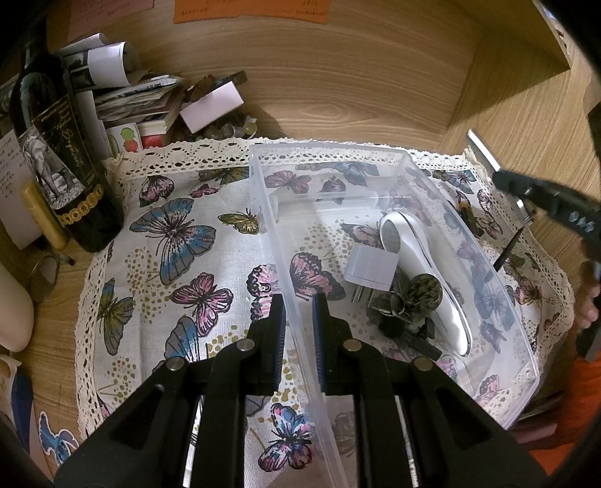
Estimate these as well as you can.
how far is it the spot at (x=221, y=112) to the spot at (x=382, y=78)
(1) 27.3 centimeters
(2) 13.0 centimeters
(1) 27.3 centimeters
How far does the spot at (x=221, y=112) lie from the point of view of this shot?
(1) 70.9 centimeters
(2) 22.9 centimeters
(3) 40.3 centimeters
(2) 22.9 centimeters
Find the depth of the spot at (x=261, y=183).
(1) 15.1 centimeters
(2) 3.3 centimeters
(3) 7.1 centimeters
(1) 15.1 centimeters
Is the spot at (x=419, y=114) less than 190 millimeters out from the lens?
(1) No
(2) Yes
(1) No
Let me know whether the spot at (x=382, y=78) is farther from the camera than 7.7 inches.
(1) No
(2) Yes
(2) Yes
